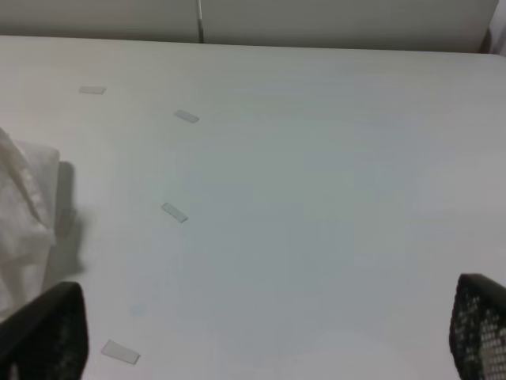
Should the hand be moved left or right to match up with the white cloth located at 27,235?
Left

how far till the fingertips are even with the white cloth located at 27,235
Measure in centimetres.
18.9 cm

